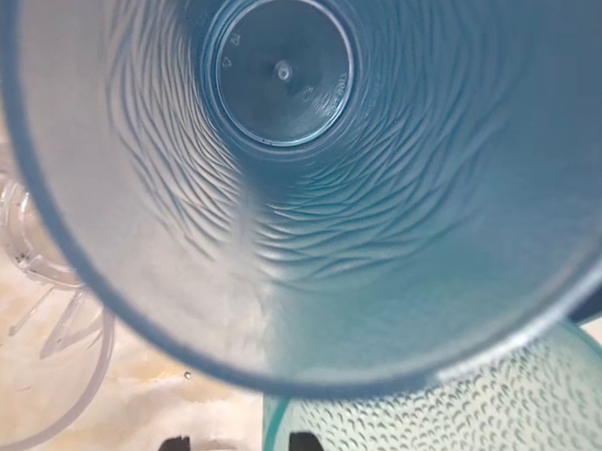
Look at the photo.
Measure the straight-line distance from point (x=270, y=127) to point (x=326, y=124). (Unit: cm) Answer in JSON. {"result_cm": 2.3}
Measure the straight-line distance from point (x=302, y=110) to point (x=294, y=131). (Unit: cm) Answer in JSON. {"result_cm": 0.9}
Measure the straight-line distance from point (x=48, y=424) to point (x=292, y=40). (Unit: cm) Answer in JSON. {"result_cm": 20.8}
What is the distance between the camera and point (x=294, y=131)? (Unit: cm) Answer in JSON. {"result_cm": 19.3}
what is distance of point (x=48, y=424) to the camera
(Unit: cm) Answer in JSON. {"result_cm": 21.9}
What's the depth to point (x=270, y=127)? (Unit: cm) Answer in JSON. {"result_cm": 19.1}
